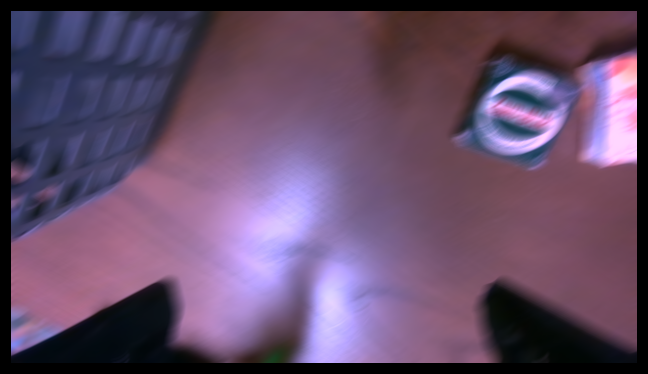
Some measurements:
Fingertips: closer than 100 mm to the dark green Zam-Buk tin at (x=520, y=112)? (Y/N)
N

